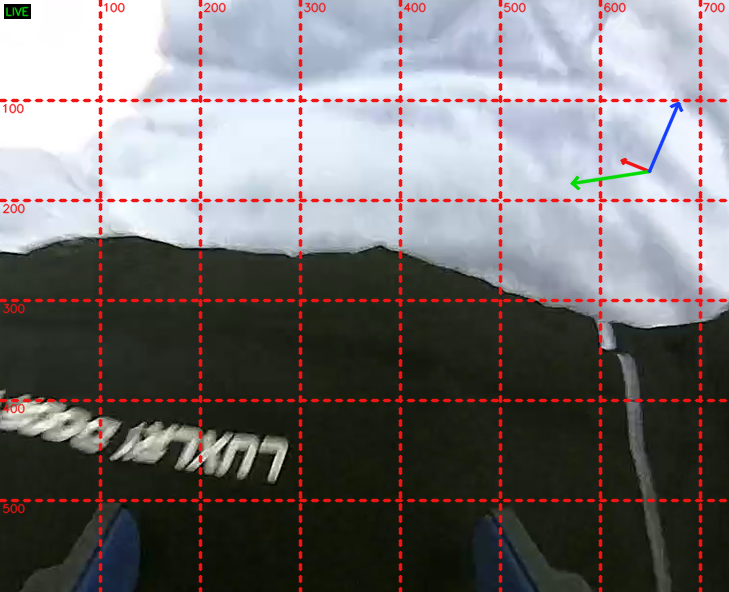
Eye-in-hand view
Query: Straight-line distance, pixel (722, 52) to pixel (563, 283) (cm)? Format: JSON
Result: {"estimate_cm": 23.2}
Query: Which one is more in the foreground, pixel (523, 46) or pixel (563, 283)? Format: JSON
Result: {"estimate": "pixel (563, 283)"}
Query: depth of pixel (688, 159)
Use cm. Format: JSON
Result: {"estimate_cm": 28.7}
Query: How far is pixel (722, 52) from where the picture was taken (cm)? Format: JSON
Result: {"estimate_cm": 31.8}
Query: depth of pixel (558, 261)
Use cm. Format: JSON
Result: {"estimate_cm": 25.7}
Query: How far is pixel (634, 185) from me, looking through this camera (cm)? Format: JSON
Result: {"estimate_cm": 27.8}
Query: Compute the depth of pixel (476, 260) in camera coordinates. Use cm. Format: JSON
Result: {"estimate_cm": 25.9}
